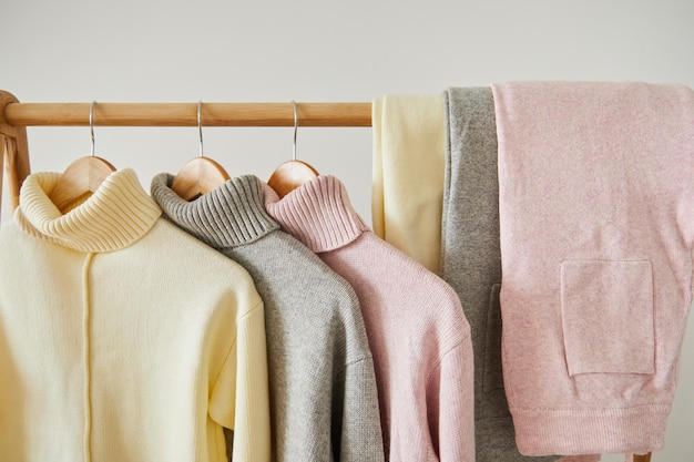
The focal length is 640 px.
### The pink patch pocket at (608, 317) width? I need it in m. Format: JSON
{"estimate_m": 0.125}

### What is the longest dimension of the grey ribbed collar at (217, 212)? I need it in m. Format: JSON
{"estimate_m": 0.176}

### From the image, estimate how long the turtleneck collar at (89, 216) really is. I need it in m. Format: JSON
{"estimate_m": 0.206}

